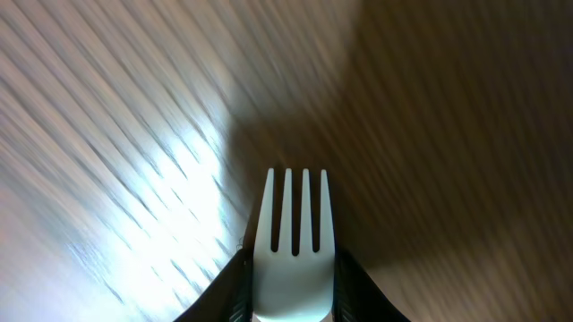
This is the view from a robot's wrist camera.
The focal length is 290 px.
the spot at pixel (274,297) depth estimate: 8.5 cm
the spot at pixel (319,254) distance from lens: 8.6 cm
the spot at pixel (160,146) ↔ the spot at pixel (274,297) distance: 5.6 cm
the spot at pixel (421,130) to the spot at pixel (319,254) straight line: 4.7 cm
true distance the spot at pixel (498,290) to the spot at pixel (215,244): 10.0 cm
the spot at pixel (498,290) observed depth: 10.1 cm
